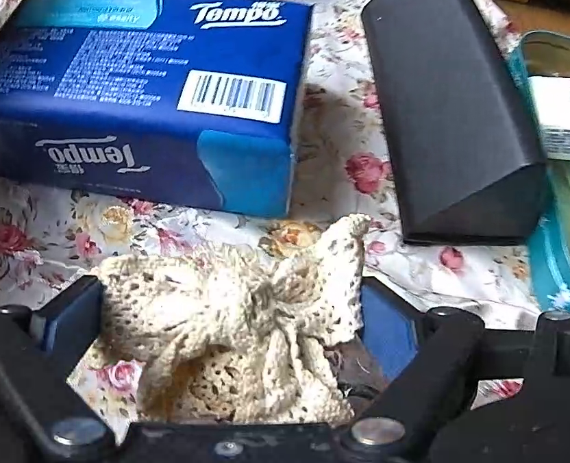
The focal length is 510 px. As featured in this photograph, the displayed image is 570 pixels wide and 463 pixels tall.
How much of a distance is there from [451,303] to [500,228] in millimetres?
42

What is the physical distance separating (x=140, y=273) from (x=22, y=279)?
0.11 m

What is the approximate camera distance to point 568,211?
240 mm

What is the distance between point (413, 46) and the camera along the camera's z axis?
250 mm

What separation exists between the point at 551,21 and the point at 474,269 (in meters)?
1.03

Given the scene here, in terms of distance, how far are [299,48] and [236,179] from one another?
0.06m

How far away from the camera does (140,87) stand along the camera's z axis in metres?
0.19

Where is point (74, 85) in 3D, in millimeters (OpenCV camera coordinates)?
(-86, -58, 190)

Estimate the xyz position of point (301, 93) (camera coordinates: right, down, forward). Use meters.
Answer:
(0.007, -0.058, 0.210)

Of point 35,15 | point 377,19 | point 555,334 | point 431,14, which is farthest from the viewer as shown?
point 377,19

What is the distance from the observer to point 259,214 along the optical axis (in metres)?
0.22

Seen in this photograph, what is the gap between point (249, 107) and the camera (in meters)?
0.19

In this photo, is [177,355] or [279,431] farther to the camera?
[177,355]

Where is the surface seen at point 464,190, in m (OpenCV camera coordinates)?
(0.073, -0.015, 0.199)

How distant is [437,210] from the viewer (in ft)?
0.69

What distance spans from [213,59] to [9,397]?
16.6cm

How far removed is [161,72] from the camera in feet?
0.64

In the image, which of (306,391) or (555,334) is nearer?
(555,334)

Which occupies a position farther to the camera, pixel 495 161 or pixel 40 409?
pixel 495 161

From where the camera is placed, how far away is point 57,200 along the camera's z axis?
22.9 cm

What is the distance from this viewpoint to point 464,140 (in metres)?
0.21

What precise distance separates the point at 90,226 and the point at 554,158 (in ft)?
0.79

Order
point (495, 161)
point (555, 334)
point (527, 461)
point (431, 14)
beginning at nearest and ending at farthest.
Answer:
1. point (527, 461)
2. point (555, 334)
3. point (495, 161)
4. point (431, 14)
